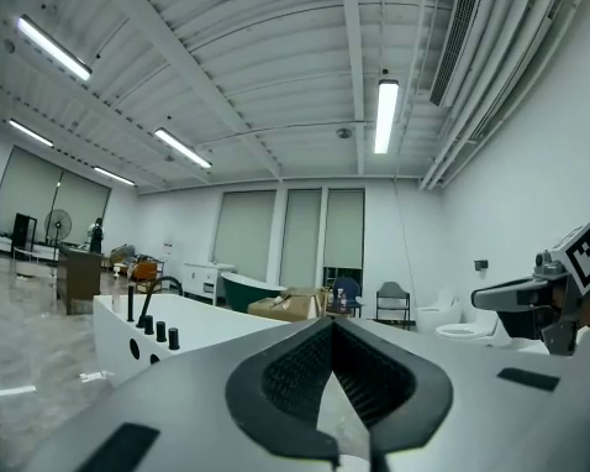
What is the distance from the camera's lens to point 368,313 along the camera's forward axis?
10.133ft

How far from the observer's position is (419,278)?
285.8cm

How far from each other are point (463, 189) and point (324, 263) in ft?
9.335

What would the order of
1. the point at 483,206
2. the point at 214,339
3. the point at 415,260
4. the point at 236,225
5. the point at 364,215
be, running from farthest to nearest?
the point at 236,225, the point at 364,215, the point at 415,260, the point at 483,206, the point at 214,339

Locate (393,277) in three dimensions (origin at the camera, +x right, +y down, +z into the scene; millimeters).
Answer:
(1751, 777, 3043)

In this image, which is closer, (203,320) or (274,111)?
(203,320)

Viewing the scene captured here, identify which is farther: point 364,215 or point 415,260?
point 364,215

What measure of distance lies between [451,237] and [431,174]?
3.962 ft

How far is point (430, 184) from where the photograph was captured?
111.82 inches

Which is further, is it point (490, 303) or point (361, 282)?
point (361, 282)

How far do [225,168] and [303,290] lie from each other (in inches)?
131.87

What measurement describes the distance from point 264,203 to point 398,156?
9.780 ft

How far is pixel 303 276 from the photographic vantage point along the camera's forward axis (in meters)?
3.736

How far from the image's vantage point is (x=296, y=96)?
6.614 ft

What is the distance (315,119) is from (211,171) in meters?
3.054

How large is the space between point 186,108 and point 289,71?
1669 millimetres

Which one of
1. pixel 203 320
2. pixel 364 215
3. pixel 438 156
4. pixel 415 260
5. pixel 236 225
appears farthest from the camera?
pixel 236 225

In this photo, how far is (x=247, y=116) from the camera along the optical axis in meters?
2.487

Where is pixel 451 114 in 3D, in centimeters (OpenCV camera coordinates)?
(177.5, -144.5, 145.4)

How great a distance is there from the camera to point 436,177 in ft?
8.379

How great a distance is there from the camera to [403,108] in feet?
5.363

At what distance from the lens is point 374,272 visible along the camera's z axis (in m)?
3.182

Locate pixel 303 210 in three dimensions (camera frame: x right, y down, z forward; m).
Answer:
(0.165, -0.543, 3.989)
